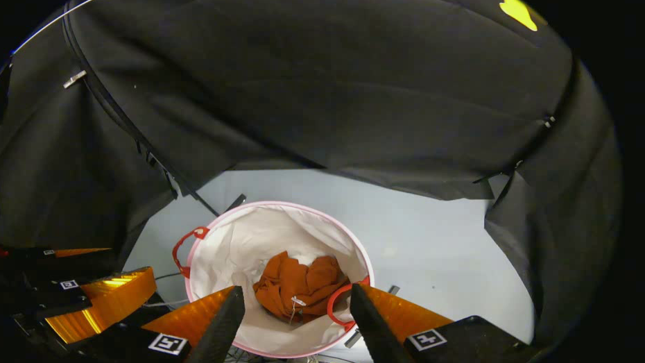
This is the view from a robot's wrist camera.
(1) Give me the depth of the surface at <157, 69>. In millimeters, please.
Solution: 494
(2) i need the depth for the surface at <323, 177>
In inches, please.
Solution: 41.6
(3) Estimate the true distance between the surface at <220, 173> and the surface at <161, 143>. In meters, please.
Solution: 0.395
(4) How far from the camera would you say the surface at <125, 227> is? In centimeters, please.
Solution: 100.2
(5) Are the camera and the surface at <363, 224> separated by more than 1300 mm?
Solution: no
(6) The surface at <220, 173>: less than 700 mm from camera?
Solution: no
